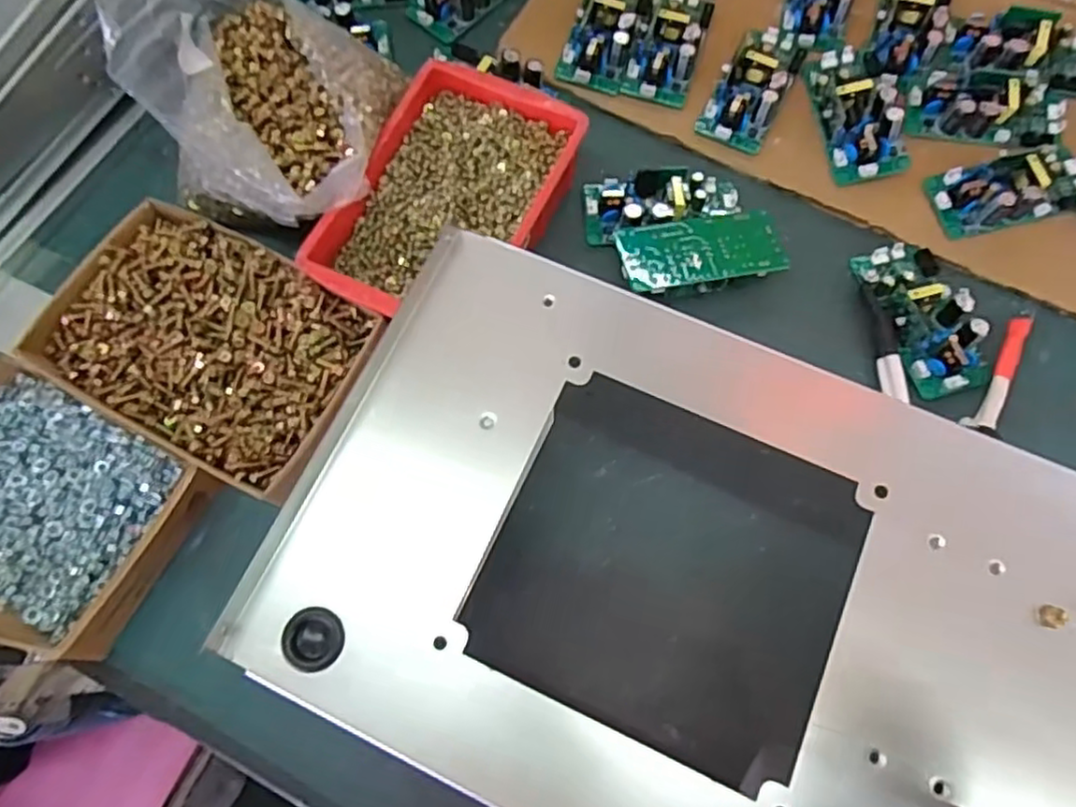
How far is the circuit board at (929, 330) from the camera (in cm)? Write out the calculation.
Endpoints: (900, 241), (949, 395)
Real size ~ 11.4 cm
Apparent size = sqrt((949 - 900)**2 + (395 - 241)**2) = 162 px
Focal length ~ 680 px
Distance from the camera = focal length * real size / apparent size = 680 * 11.4 / 162 = 47.9 cm
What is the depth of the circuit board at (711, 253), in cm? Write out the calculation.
Endpoints: (620, 267), (780, 240)
Real size ~ 11.8 cm
Apparent size = sqrt((780 - 620)**2 + (267 - 240)**2) = 162 px
Distance from the camera = focal length * real size / apparent size = 680 * 11.8 / 162 = 49.5 cm
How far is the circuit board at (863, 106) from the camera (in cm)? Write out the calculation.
Endpoints: (842, 45), (880, 178)
Real size ~ 10.8 cm
Apparent size = sqrt((880 - 842)**2 + (178 - 45)**2) = 138 px
Distance from the camera = focal length * real size / apparent size = 680 * 10.8 / 138 = 53.2 cm
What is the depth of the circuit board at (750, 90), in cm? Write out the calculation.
Endpoints: (779, 29), (724, 144)
Real size ~ 10.3 cm
Apparent size = sqrt((779 - 724)**2 + (144 - 29)**2) = 127 px
Distance from the camera = focal length * real size / apparent size = 680 * 10.3 / 127 = 55.1 cm
